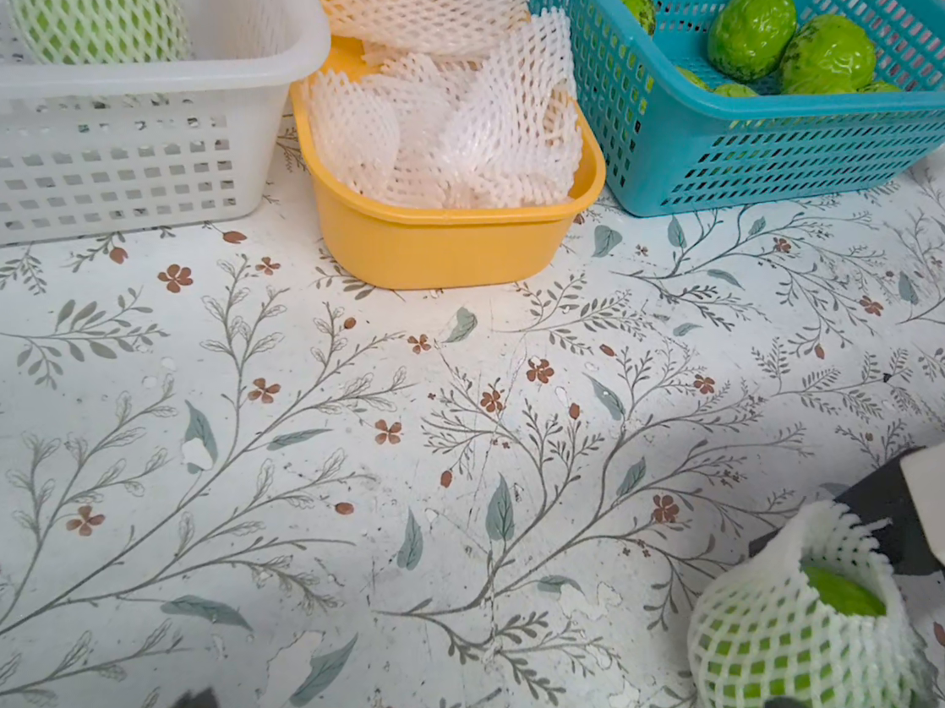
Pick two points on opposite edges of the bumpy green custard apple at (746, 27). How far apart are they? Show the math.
Physical span ≈ 6.4 cm
Edges: (720, 13), (785, 48)
Apparent span = √((785 - 720)² + (48 - 13)²) = 74 px
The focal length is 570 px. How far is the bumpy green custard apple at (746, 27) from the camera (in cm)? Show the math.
Distance from the camera = focal length × physical span / apparent span = 570 × 6.4 / 74 = 49.3 cm
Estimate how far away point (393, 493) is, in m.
0.260
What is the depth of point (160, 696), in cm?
20.4
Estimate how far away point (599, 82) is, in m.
0.374
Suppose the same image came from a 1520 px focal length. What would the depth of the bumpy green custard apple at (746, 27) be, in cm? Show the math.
Distance from the camera = focal length × physical span / apparent span = 1520 × 6.4 / 74 = 131.5 cm
